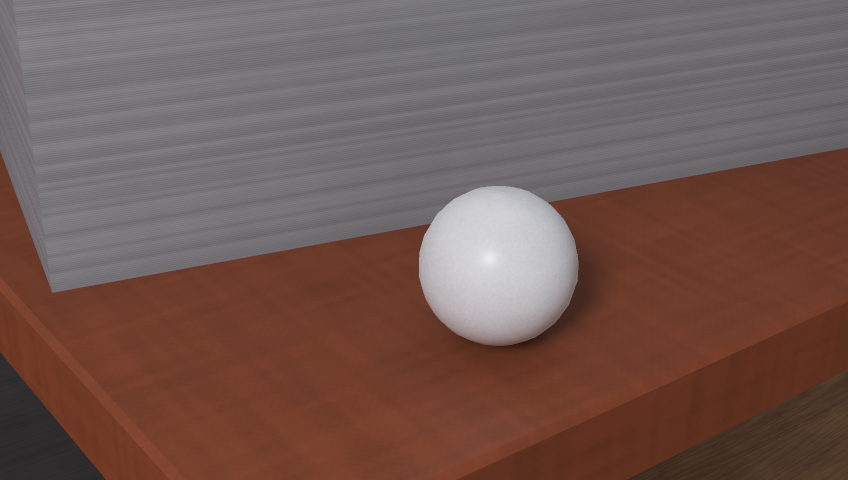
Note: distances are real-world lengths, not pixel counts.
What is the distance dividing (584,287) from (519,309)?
5.7cm

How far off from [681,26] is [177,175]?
0.172 metres

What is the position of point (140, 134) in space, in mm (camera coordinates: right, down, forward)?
(-80, -30, 365)

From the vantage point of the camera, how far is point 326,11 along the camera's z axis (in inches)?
14.65

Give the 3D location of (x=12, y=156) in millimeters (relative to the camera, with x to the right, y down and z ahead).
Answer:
(-134, -27, 421)

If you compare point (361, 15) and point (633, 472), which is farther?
point (361, 15)

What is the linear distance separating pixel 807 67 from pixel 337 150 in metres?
0.176

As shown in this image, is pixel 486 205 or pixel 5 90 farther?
pixel 5 90

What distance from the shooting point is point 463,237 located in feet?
1.084

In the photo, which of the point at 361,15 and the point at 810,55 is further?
the point at 810,55

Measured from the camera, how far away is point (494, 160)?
0.418m

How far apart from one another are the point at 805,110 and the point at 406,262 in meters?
0.166

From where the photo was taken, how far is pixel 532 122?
1.370 feet

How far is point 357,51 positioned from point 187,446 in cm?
13.2

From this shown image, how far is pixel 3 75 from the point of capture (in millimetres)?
400

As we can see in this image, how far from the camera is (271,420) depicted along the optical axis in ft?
1.048

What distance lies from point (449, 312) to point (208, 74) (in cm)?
9.9

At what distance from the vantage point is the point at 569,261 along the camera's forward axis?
1.102ft

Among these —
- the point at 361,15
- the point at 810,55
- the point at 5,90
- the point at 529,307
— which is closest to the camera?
the point at 529,307

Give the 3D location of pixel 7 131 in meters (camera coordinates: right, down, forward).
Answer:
(-0.136, -0.035, 0.422)

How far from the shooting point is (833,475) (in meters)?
1.655

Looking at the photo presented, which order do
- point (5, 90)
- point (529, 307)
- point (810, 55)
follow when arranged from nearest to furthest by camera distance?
point (529, 307) < point (5, 90) < point (810, 55)

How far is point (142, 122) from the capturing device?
0.364 metres
